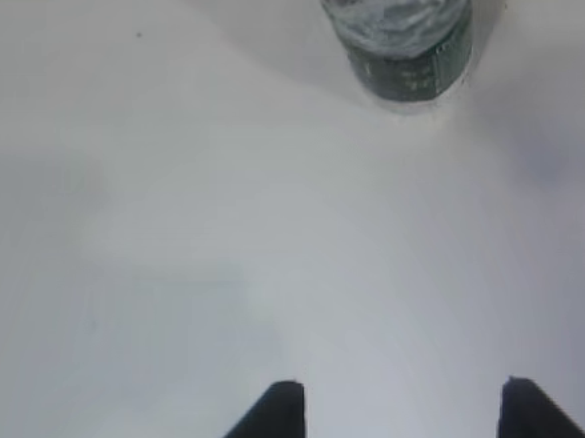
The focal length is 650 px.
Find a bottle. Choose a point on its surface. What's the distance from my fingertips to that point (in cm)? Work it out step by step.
Where the fingertips would meet: pixel (401, 428), depth: about 12.0 cm
Bottle: pixel (400, 24), depth: about 23.6 cm
Ahead = object depth - fingertip depth = 23.6 - 12.0 = 11.6 cm
Right of the fingertips: about 0.2 cm
Down from the fingertips: about -11.5 cm
Straight-line distance = sqrt(ahead^2 + right^2 + down^2) = sqrt(11.6^2 + 0.2^2 + (-11.5)^2) = 16.3 cm
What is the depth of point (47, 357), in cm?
34.9
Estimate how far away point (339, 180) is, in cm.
33.8
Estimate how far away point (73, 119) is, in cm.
36.4
